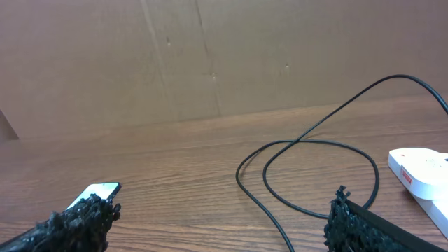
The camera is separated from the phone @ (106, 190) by 43.2 centimeters.
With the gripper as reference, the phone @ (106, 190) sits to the left.
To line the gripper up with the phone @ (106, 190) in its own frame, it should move 22.2 centimeters to the left and 22.1 centimeters down.
